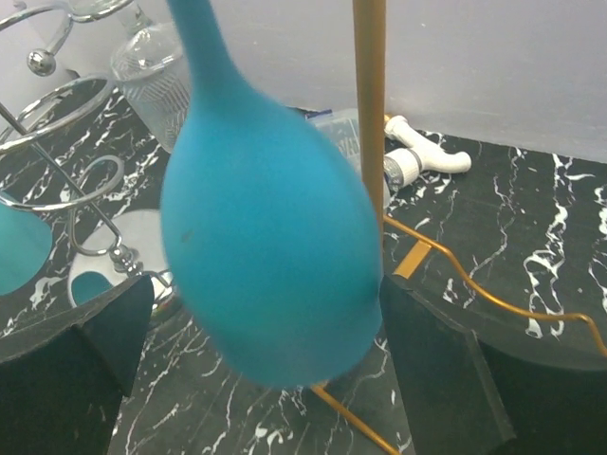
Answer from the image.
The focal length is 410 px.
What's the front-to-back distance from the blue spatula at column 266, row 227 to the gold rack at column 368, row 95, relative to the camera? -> In this image, the gold rack at column 368, row 95 is behind the blue spatula at column 266, row 227 by roughly 57 millimeters.
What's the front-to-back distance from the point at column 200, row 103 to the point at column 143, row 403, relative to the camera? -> In this image, the point at column 143, row 403 is behind the point at column 200, row 103 by roughly 264 millimeters.
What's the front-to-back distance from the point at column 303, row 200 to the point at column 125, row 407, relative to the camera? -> In this image, the point at column 125, row 407 is behind the point at column 303, row 200 by roughly 253 millimeters.
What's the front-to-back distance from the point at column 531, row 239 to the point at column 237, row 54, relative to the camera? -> In this image, the point at column 237, row 54 is behind the point at column 531, row 239 by roughly 131 millimeters.
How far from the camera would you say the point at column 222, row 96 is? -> The point at column 222, row 96 lies at roughly 85 millimeters from the camera.
